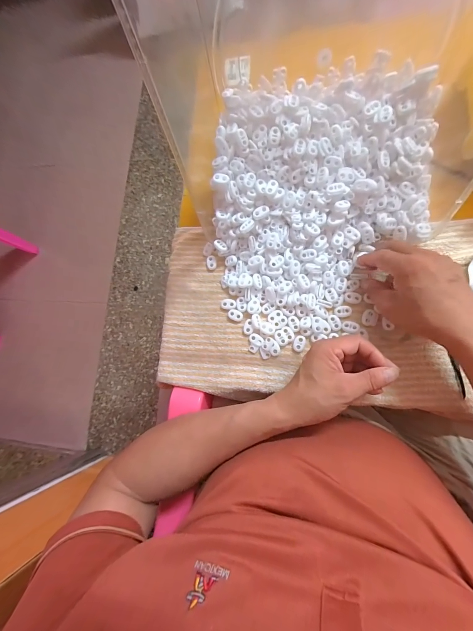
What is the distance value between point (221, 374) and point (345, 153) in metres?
0.324

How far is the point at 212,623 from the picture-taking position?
6.89 inches

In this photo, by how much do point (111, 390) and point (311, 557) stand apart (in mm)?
876

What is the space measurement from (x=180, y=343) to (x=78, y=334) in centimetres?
110.6

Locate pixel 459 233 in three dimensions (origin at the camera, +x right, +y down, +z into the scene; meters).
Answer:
(0.298, -0.109, 0.359)

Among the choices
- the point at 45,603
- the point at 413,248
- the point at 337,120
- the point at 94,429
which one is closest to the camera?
the point at 45,603

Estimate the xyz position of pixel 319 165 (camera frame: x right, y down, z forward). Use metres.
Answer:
(0.104, -0.188, 0.337)

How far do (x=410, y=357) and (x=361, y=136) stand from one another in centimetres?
28.3

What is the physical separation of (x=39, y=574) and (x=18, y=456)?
2.787 ft

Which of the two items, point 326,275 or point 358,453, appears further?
point 326,275

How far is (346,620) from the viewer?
0.180 meters

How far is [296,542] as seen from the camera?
0.722 feet

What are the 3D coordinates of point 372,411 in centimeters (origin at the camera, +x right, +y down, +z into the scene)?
(20.8, 14.7, 41.1)

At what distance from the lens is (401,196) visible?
13.35 inches

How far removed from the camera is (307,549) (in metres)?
0.216

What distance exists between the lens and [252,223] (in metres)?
0.361

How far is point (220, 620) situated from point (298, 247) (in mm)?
358

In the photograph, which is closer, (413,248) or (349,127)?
(413,248)

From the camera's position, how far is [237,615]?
17.9 centimetres

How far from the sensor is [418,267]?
26.7 cm

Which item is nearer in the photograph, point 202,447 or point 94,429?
point 202,447

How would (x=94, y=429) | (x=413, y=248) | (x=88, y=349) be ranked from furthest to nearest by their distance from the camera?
(x=88, y=349)
(x=94, y=429)
(x=413, y=248)

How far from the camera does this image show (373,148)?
0.326 metres
